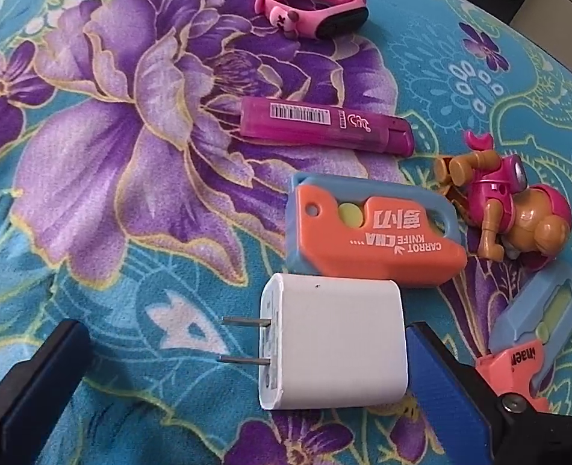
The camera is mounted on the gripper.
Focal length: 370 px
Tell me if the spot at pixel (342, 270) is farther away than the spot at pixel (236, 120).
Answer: No
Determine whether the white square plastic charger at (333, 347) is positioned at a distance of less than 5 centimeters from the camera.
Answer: No
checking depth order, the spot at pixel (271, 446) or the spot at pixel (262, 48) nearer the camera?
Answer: The spot at pixel (271, 446)
